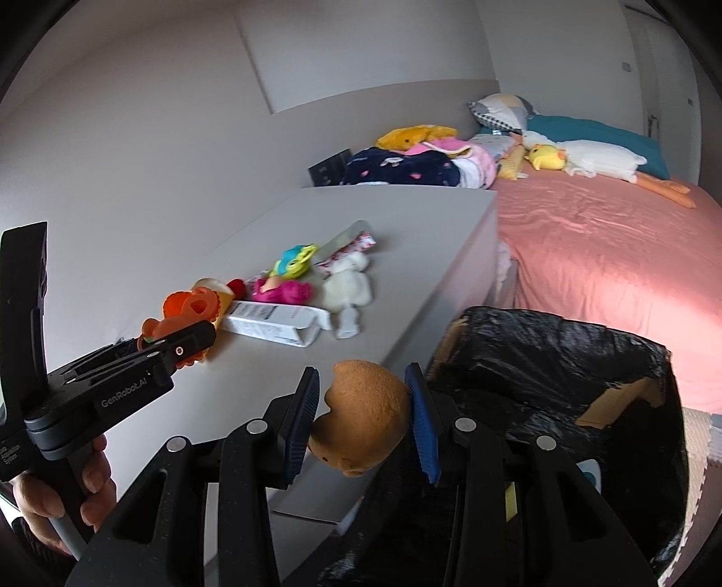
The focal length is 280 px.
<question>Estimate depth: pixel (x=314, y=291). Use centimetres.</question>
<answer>Estimated at 30.7 centimetres.</answer>
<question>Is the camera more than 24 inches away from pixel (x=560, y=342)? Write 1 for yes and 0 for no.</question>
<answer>0</answer>
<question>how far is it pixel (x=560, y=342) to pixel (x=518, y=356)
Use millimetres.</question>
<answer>It comes to 64 millimetres.</answer>
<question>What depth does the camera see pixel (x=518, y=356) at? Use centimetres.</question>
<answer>Roughly 32.7 centimetres.</answer>
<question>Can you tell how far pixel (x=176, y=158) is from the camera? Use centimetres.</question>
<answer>Pixel (x=176, y=158) sits about 41.0 centimetres away.</answer>
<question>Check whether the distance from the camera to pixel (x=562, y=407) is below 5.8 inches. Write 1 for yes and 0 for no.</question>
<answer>0</answer>
